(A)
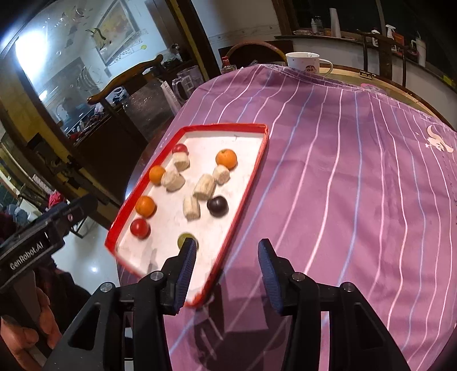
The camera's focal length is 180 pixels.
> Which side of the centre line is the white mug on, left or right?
Right.
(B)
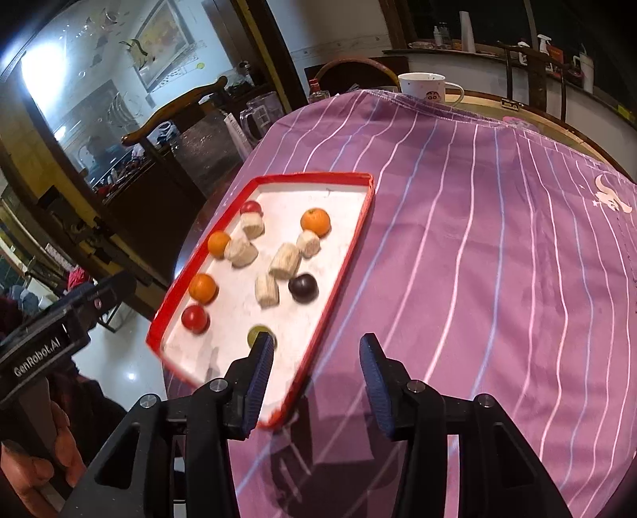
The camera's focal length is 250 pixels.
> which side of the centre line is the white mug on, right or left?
Right.
